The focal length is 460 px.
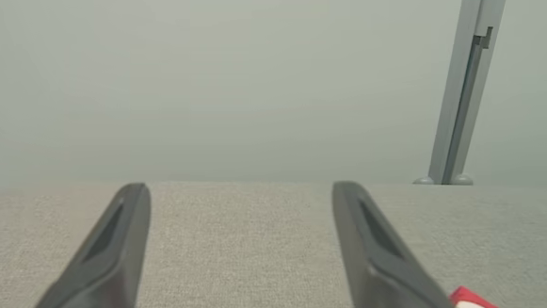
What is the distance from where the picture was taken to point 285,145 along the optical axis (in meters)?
0.821

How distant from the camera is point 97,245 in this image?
0.081 meters

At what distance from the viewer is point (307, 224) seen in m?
0.428

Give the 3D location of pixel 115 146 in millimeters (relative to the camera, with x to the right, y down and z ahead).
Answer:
(-282, -13, 808)

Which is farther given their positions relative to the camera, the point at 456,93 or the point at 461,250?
the point at 456,93

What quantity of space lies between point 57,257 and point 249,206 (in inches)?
7.18

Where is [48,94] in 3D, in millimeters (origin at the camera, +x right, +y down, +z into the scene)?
(-385, -102, 767)

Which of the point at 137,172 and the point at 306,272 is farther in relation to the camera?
the point at 137,172

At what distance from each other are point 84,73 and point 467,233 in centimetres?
63.3

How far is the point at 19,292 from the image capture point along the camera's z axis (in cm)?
33.0

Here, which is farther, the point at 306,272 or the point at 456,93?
the point at 456,93

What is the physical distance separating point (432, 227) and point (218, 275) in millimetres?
206

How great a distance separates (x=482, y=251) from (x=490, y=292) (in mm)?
59

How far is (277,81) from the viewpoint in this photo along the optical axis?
778 mm

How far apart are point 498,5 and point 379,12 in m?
0.193

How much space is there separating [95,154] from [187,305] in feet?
1.860

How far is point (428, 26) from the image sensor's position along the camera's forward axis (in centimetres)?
75.8

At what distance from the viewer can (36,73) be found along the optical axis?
75.3 cm

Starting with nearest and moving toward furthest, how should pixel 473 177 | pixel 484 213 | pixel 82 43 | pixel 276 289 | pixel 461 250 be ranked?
pixel 276 289, pixel 461 250, pixel 484 213, pixel 82 43, pixel 473 177

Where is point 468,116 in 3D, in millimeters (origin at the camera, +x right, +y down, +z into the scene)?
(346, -66, 824)

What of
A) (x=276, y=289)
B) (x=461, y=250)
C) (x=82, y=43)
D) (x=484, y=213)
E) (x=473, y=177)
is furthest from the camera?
(x=473, y=177)

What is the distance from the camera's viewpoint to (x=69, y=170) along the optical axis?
2.696 feet

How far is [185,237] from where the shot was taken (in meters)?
0.402
